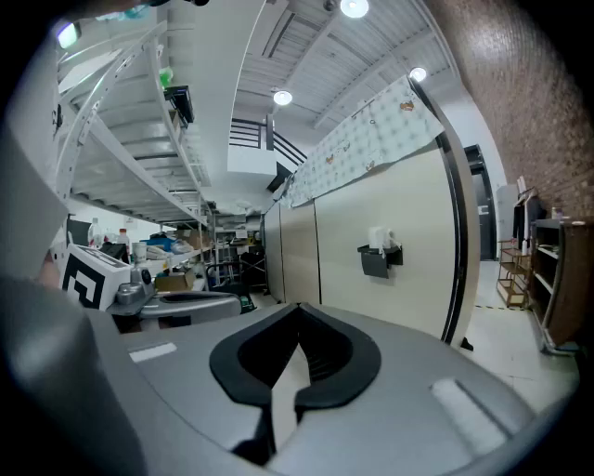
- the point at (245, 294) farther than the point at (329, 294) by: 81 cm
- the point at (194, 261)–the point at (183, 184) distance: 109 cm
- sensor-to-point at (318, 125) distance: 479 cm
